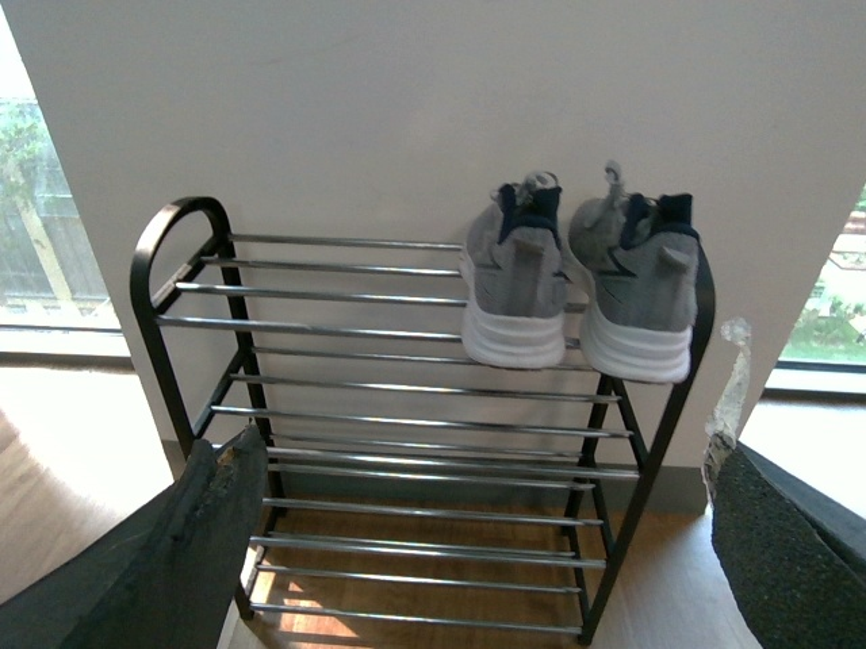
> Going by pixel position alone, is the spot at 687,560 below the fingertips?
yes
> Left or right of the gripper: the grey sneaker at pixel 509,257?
right
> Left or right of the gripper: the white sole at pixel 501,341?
right
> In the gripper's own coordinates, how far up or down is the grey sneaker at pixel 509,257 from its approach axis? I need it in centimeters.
down 7.1 centimeters
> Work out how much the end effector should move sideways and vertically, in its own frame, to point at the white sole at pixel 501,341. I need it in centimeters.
right 4.0 centimeters, down 12.6 centimeters
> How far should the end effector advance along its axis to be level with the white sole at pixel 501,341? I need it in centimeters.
about 24.8 centimeters
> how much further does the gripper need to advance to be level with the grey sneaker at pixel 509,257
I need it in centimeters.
about 26.8 centimeters
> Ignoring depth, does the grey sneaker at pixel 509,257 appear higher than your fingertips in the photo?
yes
